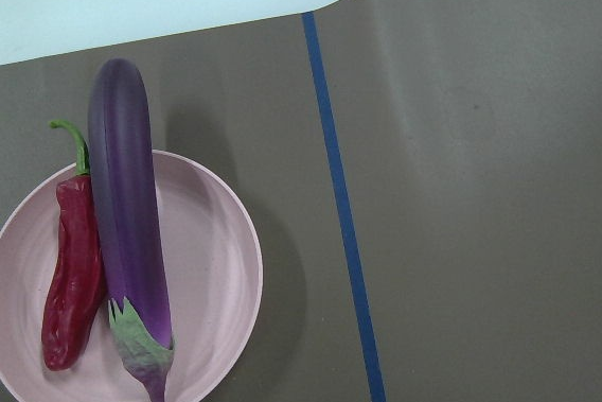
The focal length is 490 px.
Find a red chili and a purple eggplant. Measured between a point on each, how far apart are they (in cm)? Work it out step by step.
Red chili: at (76, 292), depth ≈ 33.8 cm
Purple eggplant: at (121, 154), depth ≈ 32.8 cm
Difference across the image ≈ 10.0 cm
Depth difference = 33.8 - 32.8 = 1.0 cm
Distance = sqrt(difference across the image^2 + depth difference^2) = sqrt(10.0^2 + 1.0^2) = 10.0 cm
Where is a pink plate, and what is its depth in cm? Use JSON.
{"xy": [210, 244], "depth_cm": 37.4}
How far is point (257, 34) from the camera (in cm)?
42.7
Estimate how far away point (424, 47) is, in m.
0.416
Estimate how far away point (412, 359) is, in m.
0.353
